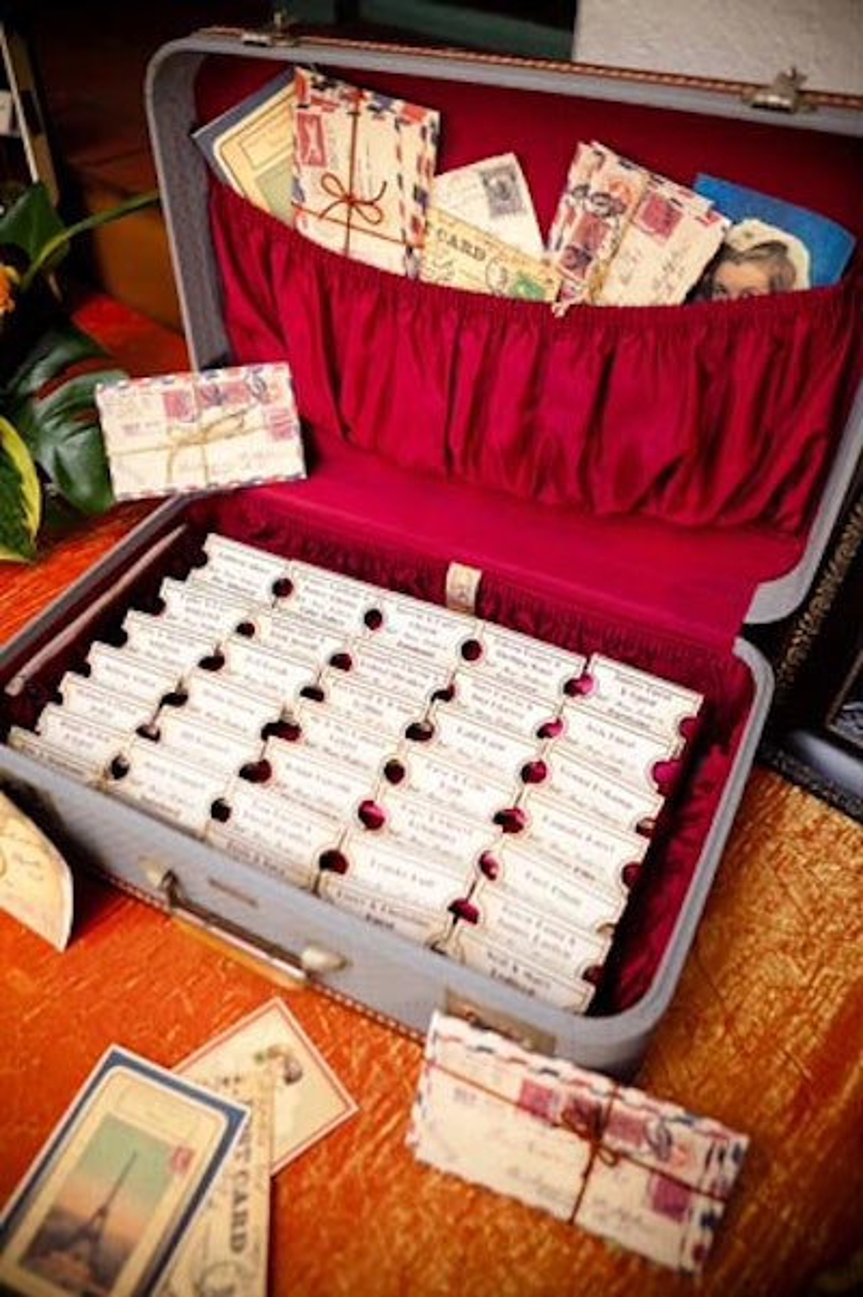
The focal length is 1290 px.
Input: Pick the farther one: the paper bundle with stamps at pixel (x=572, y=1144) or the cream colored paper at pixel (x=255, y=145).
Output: the cream colored paper
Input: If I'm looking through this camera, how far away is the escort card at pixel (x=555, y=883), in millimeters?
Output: about 696 mm
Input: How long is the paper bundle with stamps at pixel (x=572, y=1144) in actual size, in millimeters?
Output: about 159 mm
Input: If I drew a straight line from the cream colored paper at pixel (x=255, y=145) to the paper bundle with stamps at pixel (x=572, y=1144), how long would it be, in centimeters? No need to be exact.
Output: about 59 cm
